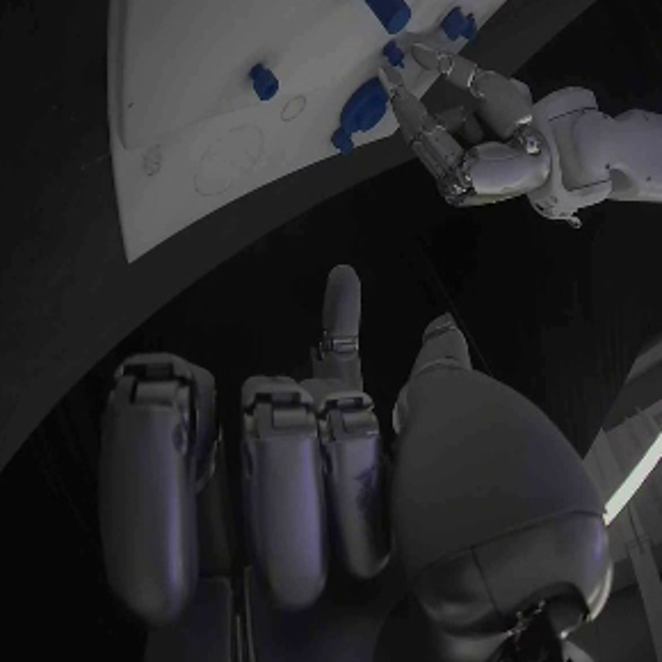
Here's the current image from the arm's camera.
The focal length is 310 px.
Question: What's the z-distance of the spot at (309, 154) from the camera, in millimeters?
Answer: ~307 mm

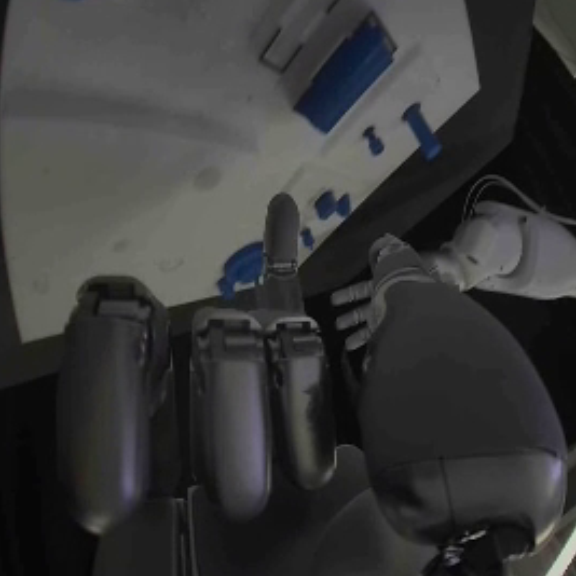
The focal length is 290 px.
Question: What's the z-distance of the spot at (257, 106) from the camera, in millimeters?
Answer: ~170 mm

